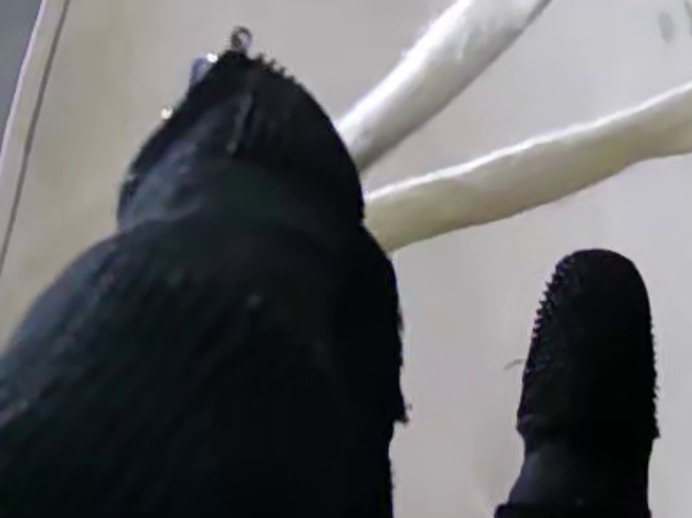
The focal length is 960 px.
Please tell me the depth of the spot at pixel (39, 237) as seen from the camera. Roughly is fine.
The distance from the camera to the spot at pixel (39, 237) comes out to 52 centimeters.
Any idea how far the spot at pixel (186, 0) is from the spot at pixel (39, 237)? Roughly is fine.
The Euclidean distance from the spot at pixel (186, 0) to the spot at pixel (39, 237) measures 14 centimeters.
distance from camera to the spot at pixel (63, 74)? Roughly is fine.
The spot at pixel (63, 74) sits 52 centimeters from the camera.
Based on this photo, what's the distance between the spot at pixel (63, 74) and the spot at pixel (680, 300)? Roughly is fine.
The spot at pixel (63, 74) and the spot at pixel (680, 300) are 33 centimeters apart.
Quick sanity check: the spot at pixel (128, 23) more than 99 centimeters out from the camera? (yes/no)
no
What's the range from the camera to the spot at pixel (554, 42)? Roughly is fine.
The depth of the spot at pixel (554, 42) is 48 centimeters.
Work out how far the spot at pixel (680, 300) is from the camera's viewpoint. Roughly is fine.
Seen from the camera, the spot at pixel (680, 300) lies at a depth of 46 centimeters.
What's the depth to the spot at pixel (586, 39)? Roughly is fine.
The z-distance from the camera to the spot at pixel (586, 39) is 48 centimeters.
